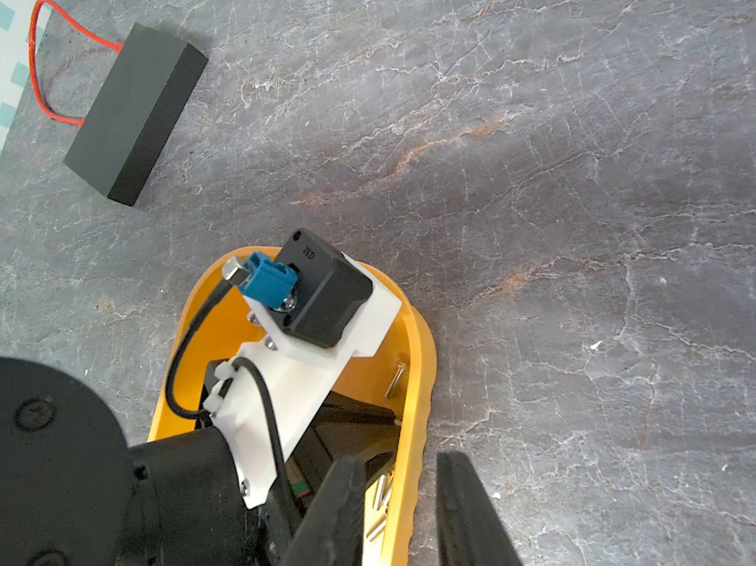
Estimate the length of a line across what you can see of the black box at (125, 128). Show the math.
Physical size ~ 15.9 cm
Edge pixels: (95, 188), (173, 37)
Size in the image = sqrt((173 - 95)**2 + (188 - 37)**2) = 170 px
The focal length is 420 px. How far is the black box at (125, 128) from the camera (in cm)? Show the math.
Distance from the camera = focal length * physical size / size in the image = 420 * 15.9 / 170 = 39.3 cm
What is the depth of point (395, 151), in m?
0.31
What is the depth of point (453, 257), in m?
0.28
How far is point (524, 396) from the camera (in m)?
0.24
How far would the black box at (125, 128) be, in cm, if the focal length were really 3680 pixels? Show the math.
Distance from the camera = focal length * physical size / size in the image = 3680 * 15.9 / 170 = 344.2 cm
